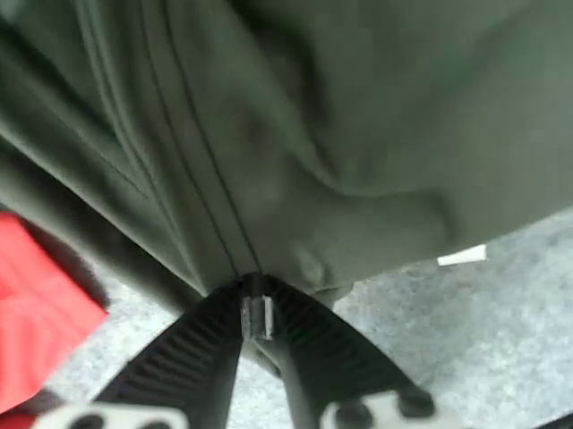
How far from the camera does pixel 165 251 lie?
135 millimetres

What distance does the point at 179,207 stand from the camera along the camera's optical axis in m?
0.127

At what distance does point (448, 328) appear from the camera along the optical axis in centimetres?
17.8

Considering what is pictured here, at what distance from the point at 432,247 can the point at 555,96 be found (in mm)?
60

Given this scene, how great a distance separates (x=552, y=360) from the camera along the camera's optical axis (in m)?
0.195

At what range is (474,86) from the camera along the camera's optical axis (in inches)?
4.88

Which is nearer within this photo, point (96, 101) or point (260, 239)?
point (96, 101)

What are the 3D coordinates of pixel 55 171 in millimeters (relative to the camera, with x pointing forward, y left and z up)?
(119, 67, 13)

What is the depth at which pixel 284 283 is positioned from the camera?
0.125 m

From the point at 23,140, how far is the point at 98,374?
107 mm

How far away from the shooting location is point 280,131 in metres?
0.122

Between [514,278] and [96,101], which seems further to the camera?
[514,278]

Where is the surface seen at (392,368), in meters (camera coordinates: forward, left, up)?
(0.087, -0.023, -0.033)

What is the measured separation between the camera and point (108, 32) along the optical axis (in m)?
0.103

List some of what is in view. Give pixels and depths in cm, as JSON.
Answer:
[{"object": "bench", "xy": [466, 331], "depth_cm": 18.0}, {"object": "red shirt", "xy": [36, 322], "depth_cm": 14.2}, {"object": "dark olive shirt", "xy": [340, 134], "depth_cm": 12.7}]

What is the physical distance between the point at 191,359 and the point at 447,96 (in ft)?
0.347

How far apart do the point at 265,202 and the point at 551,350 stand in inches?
6.34

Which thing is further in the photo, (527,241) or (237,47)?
(527,241)
